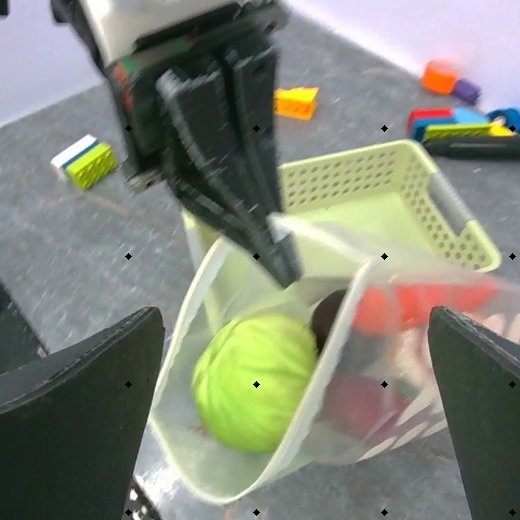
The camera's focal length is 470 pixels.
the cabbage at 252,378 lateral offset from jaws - Left: 1.1 in.
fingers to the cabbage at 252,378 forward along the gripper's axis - 1.9 in.
